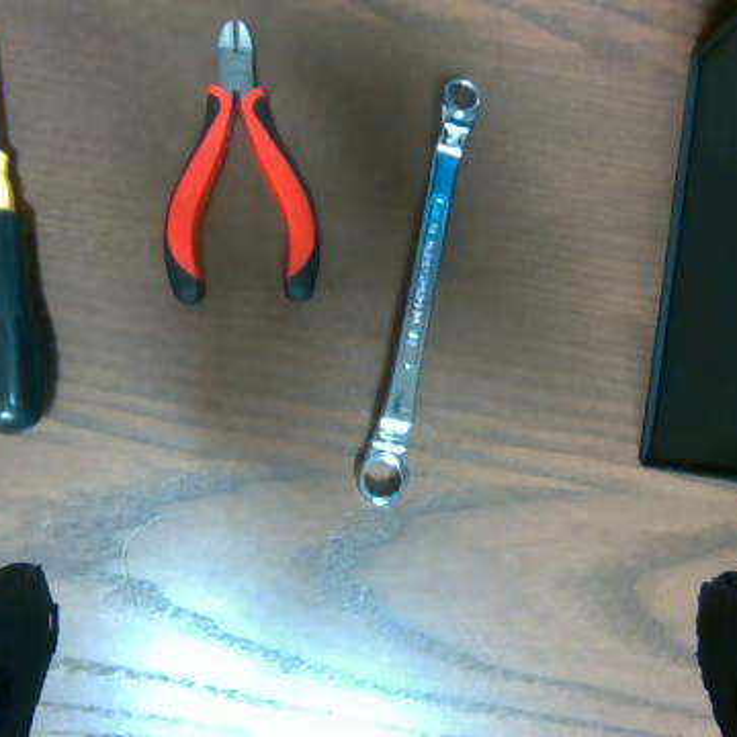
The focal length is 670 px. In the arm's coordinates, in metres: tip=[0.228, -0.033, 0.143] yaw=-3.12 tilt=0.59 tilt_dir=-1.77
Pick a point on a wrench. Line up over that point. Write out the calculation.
Wrench: pixel (385, 471)
Where the gripper would land: (315, 507)
Offset right in the image ≈ 0.026 m
Offset up in the image ≈ 0.012 m
Image right, in the arm's axes = (cos(yaw), sin(yaw)) = (cos(-3.12), sin(-3.12)) = (-1.000, -0.022)
Image up, in the arm's axes = (-sin(yaw), cos(yaw)) = (0.022, -1.000)
Move = offset right × image right + offset up × image up = 0.026 × (-1.000, -0.022) + 0.012 × (0.022, -1.000) = (-0.026, -0.013) m
Target = tip + move = (0.228, -0.033) + (-0.026, -0.013) = (0.202, -0.046) m
Length of the move = √((-0.026)² + (-0.013)²) = 0.029 m
Lined up before the move (within 0.02 m)? 0.029 ≥ 0.02, so no
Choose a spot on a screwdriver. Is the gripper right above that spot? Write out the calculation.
Screwdriver: pixel (9, 347)
Where the gripper would land: (315, 507)
Offset right in the image ≈ -0.103 m
Offset up in the image ≈ 0.053 m
Image right, in the arm's axes = (cos(yaw), sin(yaw)) = (cos(-3.12), sin(-3.12)) = (-1.000, -0.022)
Image up, in the arm's axes = (-sin(yaw), cos(yaw)) = (0.022, -1.000)
Move = offset right × image right + offset up × image up = -0.103 × (-1.000, -0.022) + 0.053 × (0.022, -1.000) = (0.104, -0.051) m
Target = tip + move = (0.228, -0.033) + (0.104, -0.051) = (0.332, -0.084) m
Length of the move = √(0.104² + (-0.051)²) = 0.116 m
Lined up (within 0.02 m)? 0.116 ≥ 0.02, so no
